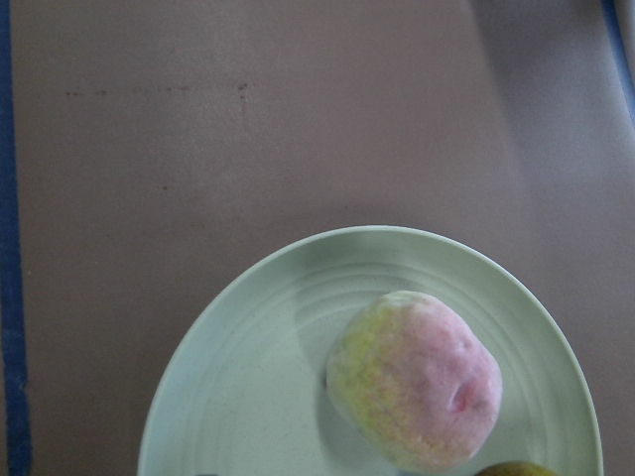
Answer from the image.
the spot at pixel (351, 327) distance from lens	0.224 m
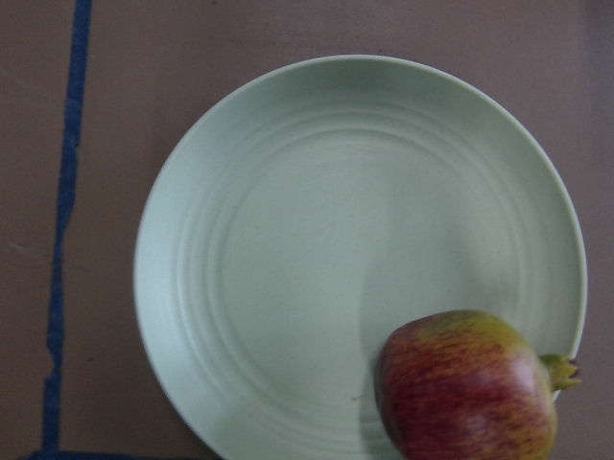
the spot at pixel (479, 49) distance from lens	0.261 m
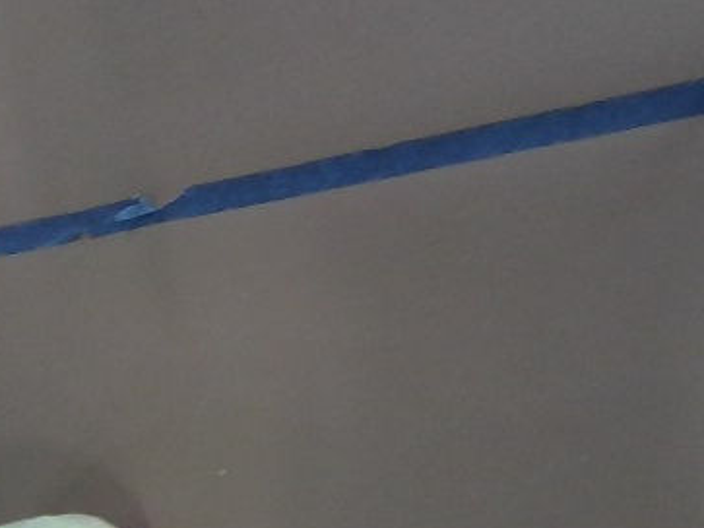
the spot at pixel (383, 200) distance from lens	0.277 m
